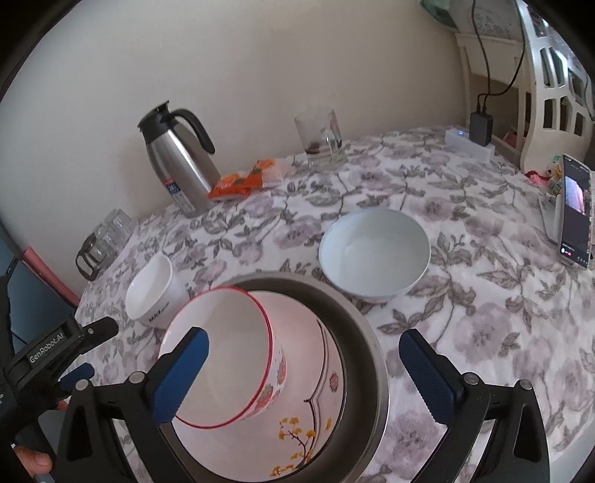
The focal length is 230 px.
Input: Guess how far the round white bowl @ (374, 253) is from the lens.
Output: 24.9 cm
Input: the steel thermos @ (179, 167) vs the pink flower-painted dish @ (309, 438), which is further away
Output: The steel thermos
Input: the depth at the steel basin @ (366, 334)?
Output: 15.9 cm
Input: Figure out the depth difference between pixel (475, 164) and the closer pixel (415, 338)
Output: 22.7 cm
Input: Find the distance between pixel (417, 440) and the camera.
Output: 13.7 cm
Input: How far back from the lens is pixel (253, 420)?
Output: 16.3 cm
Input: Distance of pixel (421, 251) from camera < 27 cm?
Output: Yes
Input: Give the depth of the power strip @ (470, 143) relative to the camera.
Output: 32.4 cm
